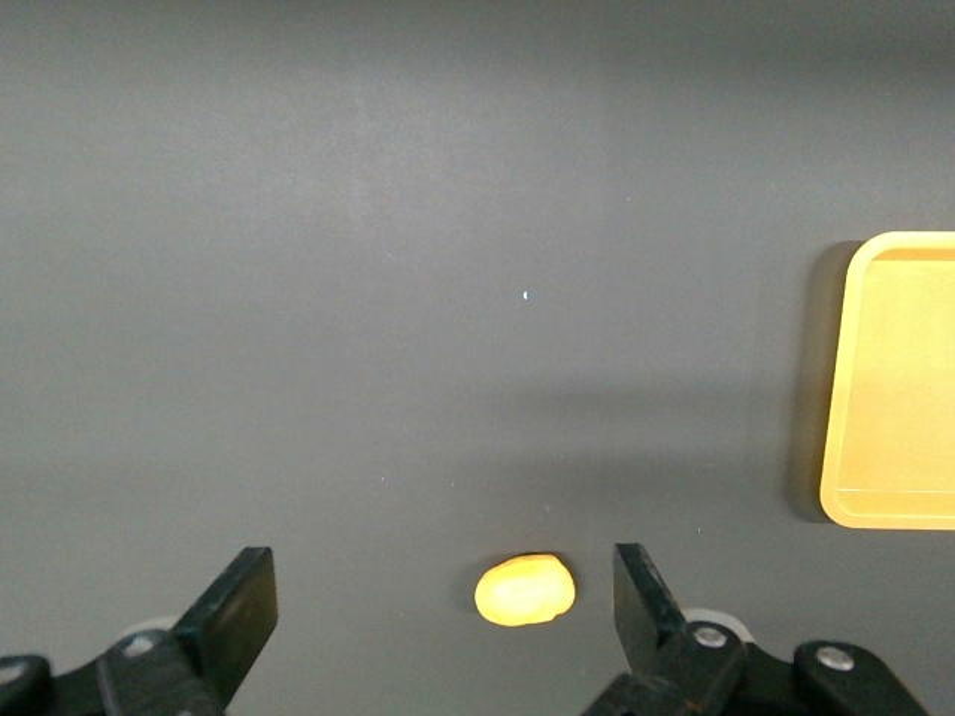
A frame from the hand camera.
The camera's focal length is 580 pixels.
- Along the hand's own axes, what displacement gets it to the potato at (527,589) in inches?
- 2.0 inches right, 6.7 inches down, 13.4 inches forward.
